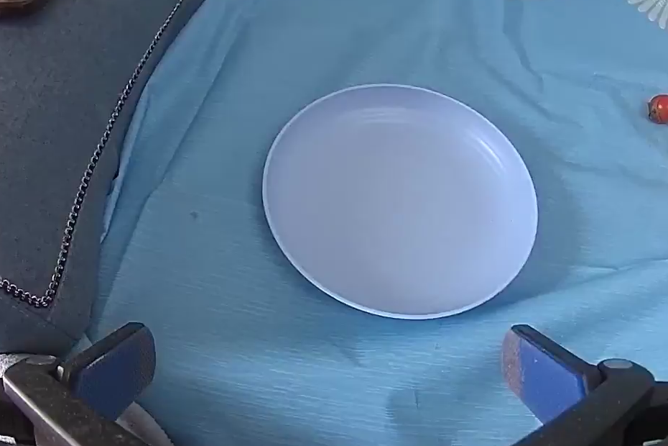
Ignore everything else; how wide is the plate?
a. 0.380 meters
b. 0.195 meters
b

